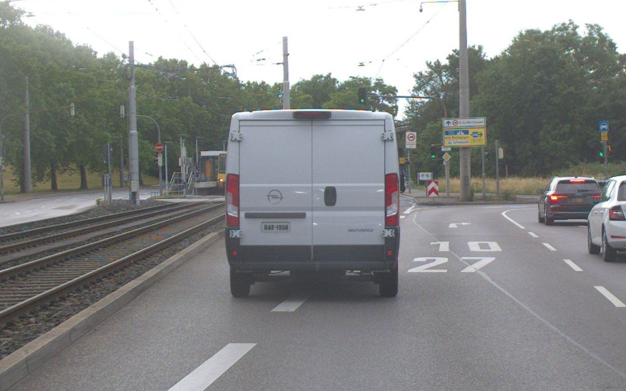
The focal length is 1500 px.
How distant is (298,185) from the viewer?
54.5 feet

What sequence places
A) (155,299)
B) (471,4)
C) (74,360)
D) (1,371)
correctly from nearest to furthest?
(1,371)
(74,360)
(155,299)
(471,4)

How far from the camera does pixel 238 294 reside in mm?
17035

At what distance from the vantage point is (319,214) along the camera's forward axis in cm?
1665

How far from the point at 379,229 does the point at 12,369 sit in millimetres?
7009

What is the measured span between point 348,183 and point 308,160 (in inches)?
20.2

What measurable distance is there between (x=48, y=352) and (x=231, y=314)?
12.1 feet

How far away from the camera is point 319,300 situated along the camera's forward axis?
648 inches

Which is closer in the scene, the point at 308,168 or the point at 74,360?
the point at 74,360

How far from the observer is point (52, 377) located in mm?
10440

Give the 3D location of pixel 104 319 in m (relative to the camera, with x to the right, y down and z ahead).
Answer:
(-1.98, 1.17, 14.32)

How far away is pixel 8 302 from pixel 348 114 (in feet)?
14.9

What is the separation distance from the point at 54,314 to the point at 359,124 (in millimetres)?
4047

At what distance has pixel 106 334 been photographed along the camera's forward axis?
1306 cm

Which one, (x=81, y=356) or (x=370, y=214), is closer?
(x=81, y=356)

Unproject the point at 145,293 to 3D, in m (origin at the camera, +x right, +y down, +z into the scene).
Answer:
(-1.90, 1.11, 17.06)

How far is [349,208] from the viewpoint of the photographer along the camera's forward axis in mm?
16635

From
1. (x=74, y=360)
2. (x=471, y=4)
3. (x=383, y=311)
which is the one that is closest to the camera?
(x=74, y=360)

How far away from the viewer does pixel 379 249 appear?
16.6m

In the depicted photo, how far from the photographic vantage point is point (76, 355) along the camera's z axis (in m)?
11.9

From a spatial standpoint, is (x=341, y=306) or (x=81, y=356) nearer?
(x=81, y=356)

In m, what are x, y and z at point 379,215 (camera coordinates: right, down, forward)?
(0.74, 0.22, 16.61)

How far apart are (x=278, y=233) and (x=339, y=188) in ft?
2.74
